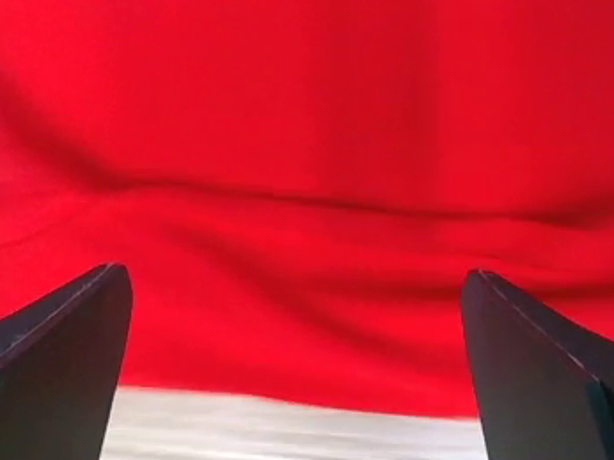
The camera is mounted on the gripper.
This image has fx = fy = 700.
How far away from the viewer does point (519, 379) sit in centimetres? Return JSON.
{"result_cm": 11.3}

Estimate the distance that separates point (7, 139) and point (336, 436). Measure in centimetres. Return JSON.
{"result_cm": 21.3}

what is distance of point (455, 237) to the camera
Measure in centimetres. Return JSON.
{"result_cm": 29.1}

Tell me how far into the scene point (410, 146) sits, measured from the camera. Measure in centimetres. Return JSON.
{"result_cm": 28.9}

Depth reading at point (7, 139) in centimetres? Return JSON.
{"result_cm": 33.8}

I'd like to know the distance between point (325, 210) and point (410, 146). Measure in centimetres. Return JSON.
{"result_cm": 4.6}

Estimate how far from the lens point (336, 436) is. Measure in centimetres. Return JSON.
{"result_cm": 32.8}

